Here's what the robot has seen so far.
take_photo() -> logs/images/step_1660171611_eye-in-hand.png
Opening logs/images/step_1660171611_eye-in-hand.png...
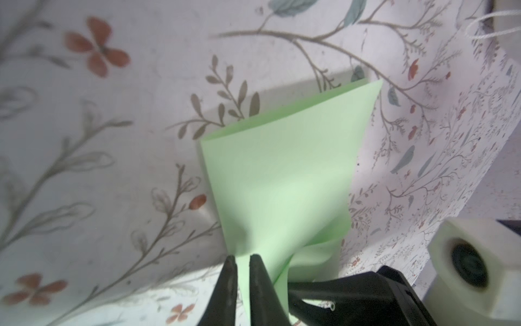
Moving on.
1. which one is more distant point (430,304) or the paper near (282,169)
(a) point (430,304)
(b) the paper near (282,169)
a
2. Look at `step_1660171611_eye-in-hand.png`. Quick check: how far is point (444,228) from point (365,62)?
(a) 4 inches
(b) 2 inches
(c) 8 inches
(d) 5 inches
a
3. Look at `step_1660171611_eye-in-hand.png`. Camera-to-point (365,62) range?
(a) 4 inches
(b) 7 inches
a
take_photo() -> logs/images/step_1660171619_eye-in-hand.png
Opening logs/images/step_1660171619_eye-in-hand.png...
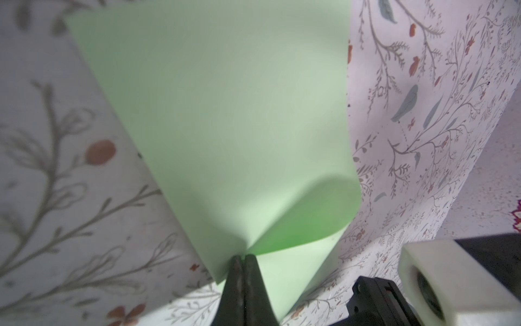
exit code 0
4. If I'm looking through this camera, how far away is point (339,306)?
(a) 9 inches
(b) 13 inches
a
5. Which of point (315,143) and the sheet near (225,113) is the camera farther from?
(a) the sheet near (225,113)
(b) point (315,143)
b
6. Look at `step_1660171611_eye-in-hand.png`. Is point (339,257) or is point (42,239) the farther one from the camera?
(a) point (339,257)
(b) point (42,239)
a
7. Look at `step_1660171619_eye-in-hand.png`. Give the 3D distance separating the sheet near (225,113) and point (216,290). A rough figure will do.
3 inches
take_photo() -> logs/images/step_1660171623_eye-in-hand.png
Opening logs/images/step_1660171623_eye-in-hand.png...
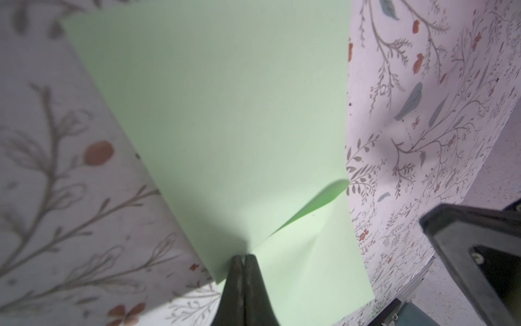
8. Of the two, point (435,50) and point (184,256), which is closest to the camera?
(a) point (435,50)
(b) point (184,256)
b
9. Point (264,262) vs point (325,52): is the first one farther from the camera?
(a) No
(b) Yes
b
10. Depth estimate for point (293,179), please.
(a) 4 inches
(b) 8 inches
a
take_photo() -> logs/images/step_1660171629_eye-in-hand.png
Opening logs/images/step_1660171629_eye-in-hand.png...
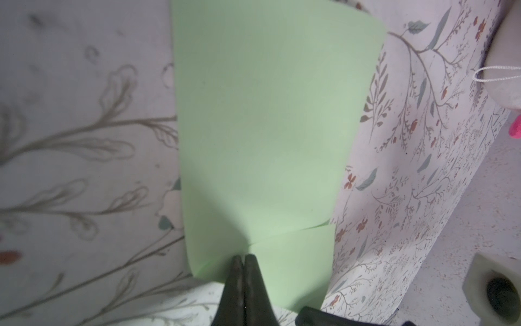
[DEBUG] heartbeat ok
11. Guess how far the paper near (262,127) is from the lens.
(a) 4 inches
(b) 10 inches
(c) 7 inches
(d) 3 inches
d
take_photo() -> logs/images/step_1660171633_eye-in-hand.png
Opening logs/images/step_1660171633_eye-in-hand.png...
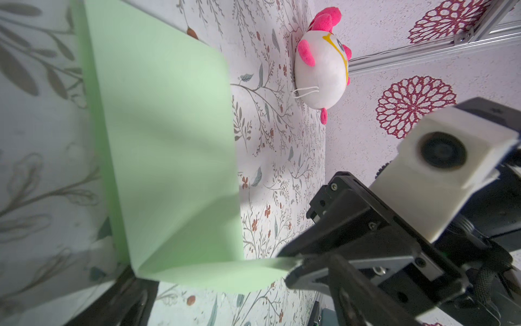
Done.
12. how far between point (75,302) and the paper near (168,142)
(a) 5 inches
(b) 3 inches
b
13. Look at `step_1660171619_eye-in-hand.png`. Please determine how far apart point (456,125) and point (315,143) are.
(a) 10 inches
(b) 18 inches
a
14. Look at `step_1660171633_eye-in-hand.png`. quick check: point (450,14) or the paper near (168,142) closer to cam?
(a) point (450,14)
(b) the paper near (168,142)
b
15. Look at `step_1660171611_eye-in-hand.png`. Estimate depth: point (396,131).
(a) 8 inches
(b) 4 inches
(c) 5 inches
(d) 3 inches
c
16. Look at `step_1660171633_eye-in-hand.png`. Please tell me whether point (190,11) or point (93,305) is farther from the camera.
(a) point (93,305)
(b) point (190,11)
b
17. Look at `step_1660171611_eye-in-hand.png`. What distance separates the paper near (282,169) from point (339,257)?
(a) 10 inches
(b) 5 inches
b
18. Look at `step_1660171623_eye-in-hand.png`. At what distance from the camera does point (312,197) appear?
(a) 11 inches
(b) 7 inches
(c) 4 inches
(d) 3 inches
c
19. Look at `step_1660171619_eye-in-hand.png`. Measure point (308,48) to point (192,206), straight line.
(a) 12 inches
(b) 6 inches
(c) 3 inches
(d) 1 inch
c
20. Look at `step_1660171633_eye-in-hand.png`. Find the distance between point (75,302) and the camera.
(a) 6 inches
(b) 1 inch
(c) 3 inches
c
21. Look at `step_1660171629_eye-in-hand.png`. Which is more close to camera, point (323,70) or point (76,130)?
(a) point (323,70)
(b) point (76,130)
b
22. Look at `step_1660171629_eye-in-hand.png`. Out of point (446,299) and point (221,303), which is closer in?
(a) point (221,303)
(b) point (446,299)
a
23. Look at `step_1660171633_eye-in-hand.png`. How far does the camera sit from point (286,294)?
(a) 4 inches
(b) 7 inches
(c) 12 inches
c
